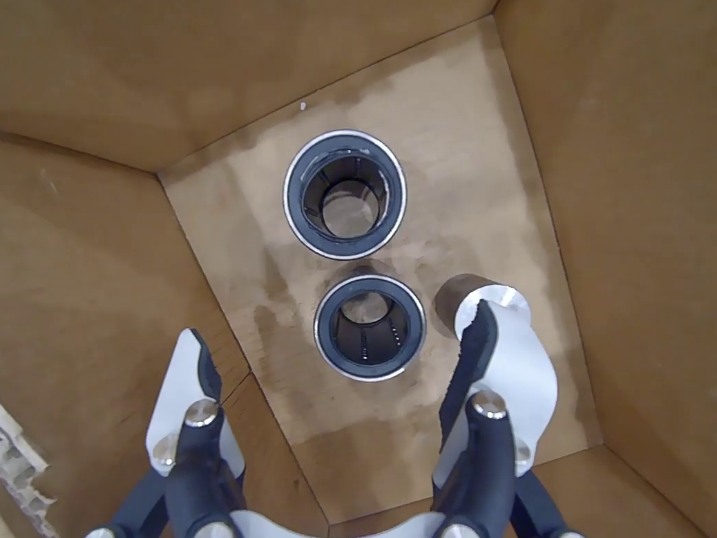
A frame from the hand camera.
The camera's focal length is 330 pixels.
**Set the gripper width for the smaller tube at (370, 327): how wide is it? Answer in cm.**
About 5.0 centimeters across.

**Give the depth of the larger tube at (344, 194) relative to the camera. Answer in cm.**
Estimated at 19.5 centimeters.

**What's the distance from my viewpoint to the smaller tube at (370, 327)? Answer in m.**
About 0.205 meters.

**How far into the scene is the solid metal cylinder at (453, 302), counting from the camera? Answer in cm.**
Maybe 17.4 centimeters.

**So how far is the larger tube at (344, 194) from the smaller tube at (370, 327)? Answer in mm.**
Roughly 81 millimeters in a straight line.

